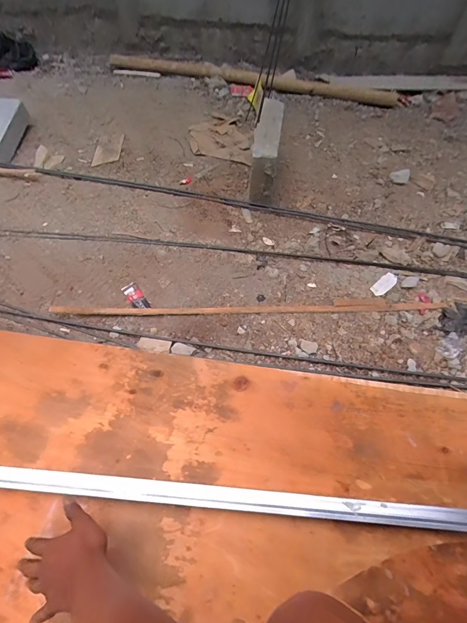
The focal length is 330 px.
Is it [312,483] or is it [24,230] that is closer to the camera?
[312,483]

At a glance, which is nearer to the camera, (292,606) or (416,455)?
(292,606)

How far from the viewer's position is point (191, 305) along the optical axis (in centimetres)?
93.5

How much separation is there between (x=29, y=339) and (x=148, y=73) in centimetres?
166.1

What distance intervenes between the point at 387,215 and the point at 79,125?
51.41 inches

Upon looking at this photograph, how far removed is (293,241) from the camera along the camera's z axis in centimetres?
104.2

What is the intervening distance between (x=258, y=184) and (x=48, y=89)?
1.32 metres

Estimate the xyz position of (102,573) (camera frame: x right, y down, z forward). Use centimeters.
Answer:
(-13.6, 27.2, 34.2)

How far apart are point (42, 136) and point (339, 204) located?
48.77 inches

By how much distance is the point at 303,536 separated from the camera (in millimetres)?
542

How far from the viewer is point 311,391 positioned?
66.8cm

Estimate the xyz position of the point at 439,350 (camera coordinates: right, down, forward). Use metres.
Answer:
(0.534, 0.102, 0.854)

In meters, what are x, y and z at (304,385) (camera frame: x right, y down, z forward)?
(0.146, 0.151, 0.676)

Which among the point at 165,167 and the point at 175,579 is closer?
the point at 175,579

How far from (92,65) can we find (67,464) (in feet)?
6.97

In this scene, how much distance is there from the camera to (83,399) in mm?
661

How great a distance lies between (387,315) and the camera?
2.980ft

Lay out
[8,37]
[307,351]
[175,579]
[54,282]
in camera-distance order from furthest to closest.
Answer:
[8,37], [54,282], [307,351], [175,579]

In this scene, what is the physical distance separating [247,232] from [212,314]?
320 mm

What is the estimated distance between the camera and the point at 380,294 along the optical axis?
36.75 inches

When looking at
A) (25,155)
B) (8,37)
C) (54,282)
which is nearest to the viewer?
(54,282)

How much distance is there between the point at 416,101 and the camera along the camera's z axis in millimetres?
1350

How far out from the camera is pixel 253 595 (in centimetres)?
50.1
